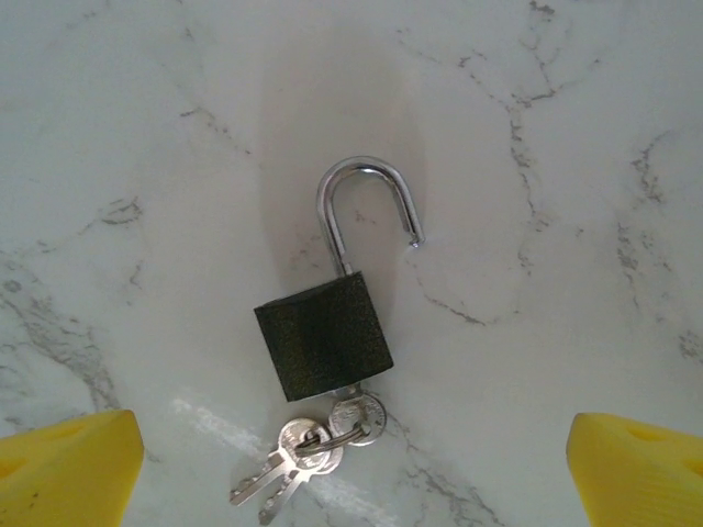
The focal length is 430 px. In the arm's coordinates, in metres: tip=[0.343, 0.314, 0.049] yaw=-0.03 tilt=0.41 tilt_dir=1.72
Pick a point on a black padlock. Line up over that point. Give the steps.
Black padlock: pixel (326, 336)
Where the gripper would land: (362, 389)
Error right in the image ~ -0.010 m
Error up in the image ~ 0.017 m
Image right, in the arm's axes = (cos(yaw), sin(yaw)) = (cos(-0.03), sin(-0.03)) = (1.000, -0.030)
Image up, in the arm's axes = (-sin(yaw), cos(yaw)) = (0.030, 1.000)
Move = error right * image right + error up * image up = -0.010 * (1.000, -0.030) + 0.017 * (0.030, 1.000) = (-0.009, 0.017) m
Goal = tip + move = (0.343, 0.314) + (-0.009, 0.017) = (0.334, 0.331) m
Distance to move = sqrt((-0.009)**2 + 0.017**2) = 0.019 m
Lined up already (within 0.02 m)? 0.019 < 0.02, so yes
